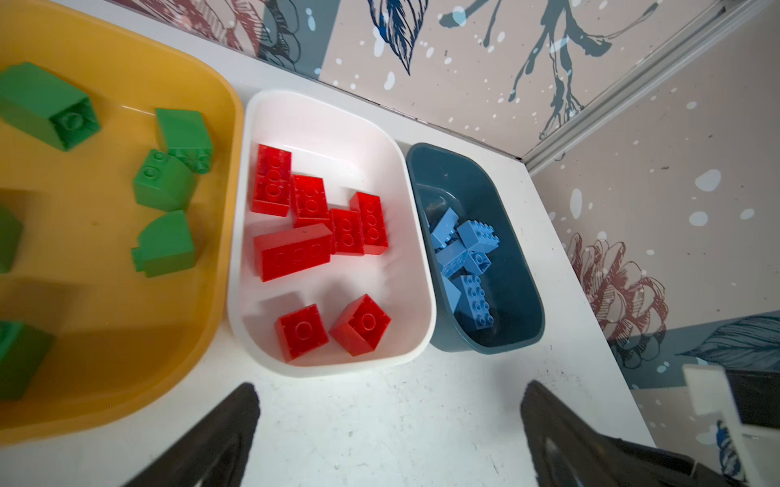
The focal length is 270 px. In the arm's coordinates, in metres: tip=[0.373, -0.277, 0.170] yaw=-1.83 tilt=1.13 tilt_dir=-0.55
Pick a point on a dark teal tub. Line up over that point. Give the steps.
Dark teal tub: pixel (518, 295)
Going straight down, the gripper lands at: (277, 415)
Error right in the picture ≈ 0.268 m
Error up in the picture ≈ 0.126 m
Picture right, in the arm's axes = (cos(yaw), sin(yaw)) = (cos(-1.83), sin(-1.83)) = (-0.256, -0.967)
Picture up, in the arm's axes = (-sin(yaw), cos(yaw)) = (0.967, -0.256)
Move = error right * picture right + error up * picture up = 0.268 * (-0.256, -0.967) + 0.126 * (0.967, -0.256) = (0.053, -0.291) m
New position = tip + move = (0.373, -0.277) + (0.053, -0.291) = (0.426, -0.568) m
Length of the move = sqrt(0.053^2 + (-0.291)^2) = 0.296 m
Lined up to begin with (within 0.02 m)? 0.296 >= 0.02, so no
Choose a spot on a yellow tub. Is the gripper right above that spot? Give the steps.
Yellow tub: pixel (126, 76)
Going straight down, the gripper lands at: (277, 415)
Error right in the picture ≈ -0.172 m
Error up in the picture ≈ 0.216 m
Picture right, in the arm's axes = (cos(yaw), sin(yaw)) = (cos(-1.83), sin(-1.83)) = (-0.256, -0.967)
Picture up, in the arm's axes = (-sin(yaw), cos(yaw)) = (0.967, -0.256)
Move = error right * picture right + error up * picture up = -0.172 * (-0.256, -0.967) + 0.216 * (0.967, -0.256) = (0.253, 0.111) m
New position = tip + move = (0.373, -0.277) + (0.253, 0.111) = (0.626, -0.166) m
Length of the move = sqrt(0.253^2 + 0.111^2) = 0.276 m
Lined up (within 0.02 m)? 0.276 >= 0.02, so no
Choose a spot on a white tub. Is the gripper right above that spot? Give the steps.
White tub: pixel (321, 122)
Going straight down, the gripper lands at: (277, 415)
Error right in the picture ≈ -0.017 m (as if seen from straight overhead; perspective puts the point's pixel right of the landing spot)
Error up in the picture ≈ 0.255 m
Picture right, in the arm's axes = (cos(yaw), sin(yaw)) = (cos(-1.83), sin(-1.83)) = (-0.256, -0.967)
Picture up, in the arm's axes = (-sin(yaw), cos(yaw)) = (0.967, -0.256)
Move = error right * picture right + error up * picture up = -0.017 * (-0.256, -0.967) + 0.255 * (0.967, -0.256) = (0.251, -0.049) m
New position = tip + move = (0.373, -0.277) + (0.251, -0.049) = (0.624, -0.326) m
Length of the move = sqrt(0.251^2 + (-0.049)^2) = 0.256 m
Lined up (within 0.02 m)? 0.256 >= 0.02, so no
